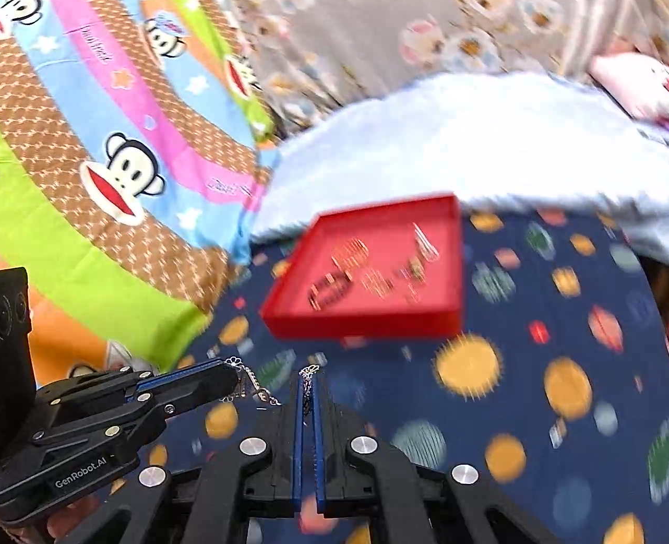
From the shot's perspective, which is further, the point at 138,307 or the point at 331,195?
the point at 331,195

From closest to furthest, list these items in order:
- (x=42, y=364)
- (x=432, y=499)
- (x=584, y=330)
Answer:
(x=432, y=499) → (x=584, y=330) → (x=42, y=364)

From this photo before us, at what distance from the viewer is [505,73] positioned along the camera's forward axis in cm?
89.8

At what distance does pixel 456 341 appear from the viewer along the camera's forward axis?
0.32 meters

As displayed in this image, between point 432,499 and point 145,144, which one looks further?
point 145,144

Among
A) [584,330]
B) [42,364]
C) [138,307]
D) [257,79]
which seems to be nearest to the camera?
[584,330]

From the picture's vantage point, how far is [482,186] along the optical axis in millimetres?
478

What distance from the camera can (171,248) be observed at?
58.1 centimetres

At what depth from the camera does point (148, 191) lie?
1.968 ft

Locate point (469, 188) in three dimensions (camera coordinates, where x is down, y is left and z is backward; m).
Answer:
(-0.139, -0.222, -0.485)

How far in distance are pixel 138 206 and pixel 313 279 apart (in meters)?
0.41

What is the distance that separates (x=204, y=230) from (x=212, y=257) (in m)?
0.08

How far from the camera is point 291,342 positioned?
408 mm

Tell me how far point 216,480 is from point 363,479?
0.119ft

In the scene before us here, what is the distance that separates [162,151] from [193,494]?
31.01 inches

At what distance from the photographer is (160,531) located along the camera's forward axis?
4.5 centimetres

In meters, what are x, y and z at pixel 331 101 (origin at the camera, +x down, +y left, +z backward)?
(-0.699, 0.000, -1.194)

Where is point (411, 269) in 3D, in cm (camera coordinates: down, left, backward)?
(-0.4, -10.6, -43.6)

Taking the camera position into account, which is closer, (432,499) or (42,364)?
(432,499)

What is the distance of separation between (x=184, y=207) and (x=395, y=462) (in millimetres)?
716

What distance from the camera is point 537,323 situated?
0.30 m

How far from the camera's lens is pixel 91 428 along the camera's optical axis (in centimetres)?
9.4

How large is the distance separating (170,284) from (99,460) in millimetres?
497
